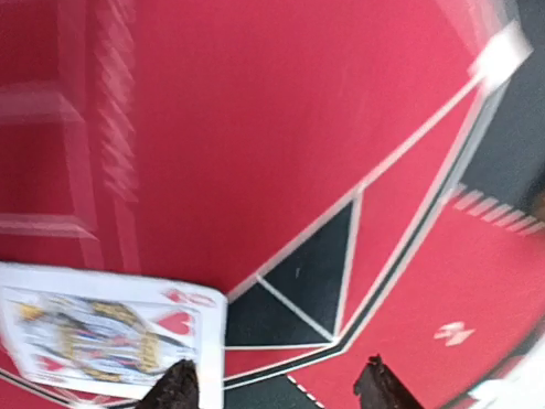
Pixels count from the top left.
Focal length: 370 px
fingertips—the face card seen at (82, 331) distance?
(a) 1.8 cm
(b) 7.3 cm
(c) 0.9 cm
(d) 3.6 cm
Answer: (b)
